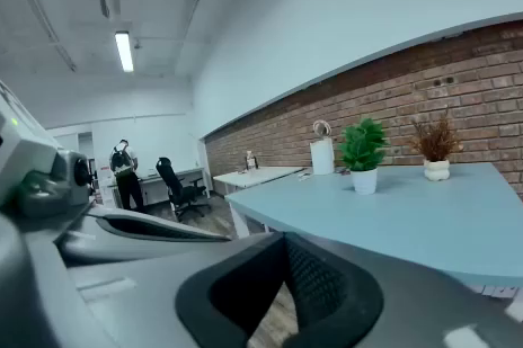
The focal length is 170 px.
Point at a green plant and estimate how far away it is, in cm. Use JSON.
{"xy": [364, 141], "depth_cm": 55.2}
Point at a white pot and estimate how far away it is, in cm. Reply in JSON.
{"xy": [364, 181], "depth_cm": 57.5}
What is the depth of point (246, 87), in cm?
176.3
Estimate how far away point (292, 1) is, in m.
1.093
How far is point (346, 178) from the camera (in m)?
0.852
